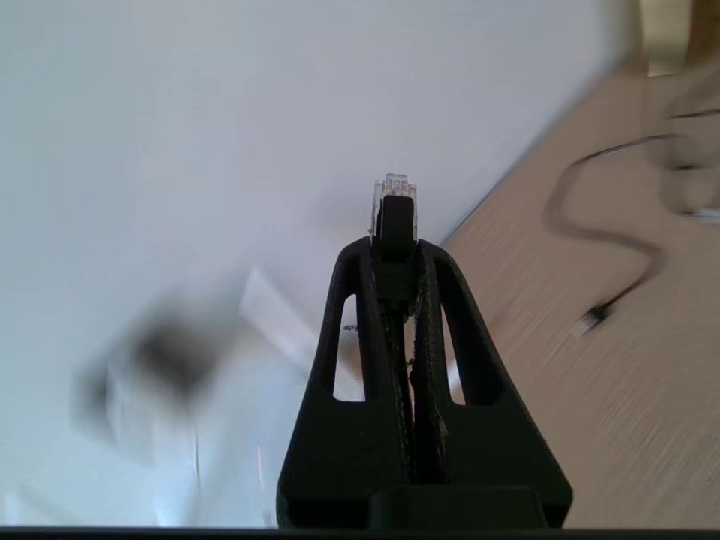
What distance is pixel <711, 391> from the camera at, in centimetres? 34.4 centimetres.
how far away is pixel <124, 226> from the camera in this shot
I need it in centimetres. 36.2 centimetres.
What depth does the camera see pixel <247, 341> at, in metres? 0.454 metres.
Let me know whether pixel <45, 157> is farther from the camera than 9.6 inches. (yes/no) Yes.
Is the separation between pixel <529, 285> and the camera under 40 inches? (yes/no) Yes.
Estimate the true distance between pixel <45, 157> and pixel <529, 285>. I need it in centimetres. 41.6 centimetres.
